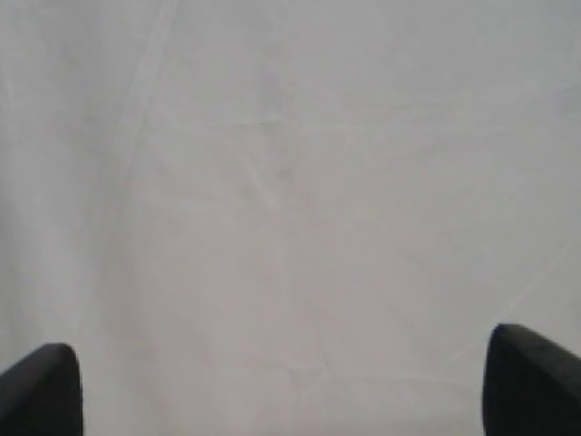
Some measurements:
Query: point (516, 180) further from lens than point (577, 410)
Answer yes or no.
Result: yes
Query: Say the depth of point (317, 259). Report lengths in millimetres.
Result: around 720 millimetres
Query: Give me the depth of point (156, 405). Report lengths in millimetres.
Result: around 744 millimetres
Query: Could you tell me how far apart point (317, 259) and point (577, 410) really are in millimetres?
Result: around 630 millimetres
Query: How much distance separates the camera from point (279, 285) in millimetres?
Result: around 726 millimetres
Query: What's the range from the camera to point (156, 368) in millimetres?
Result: around 743 millimetres
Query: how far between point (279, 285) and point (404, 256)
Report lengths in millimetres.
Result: around 136 millimetres
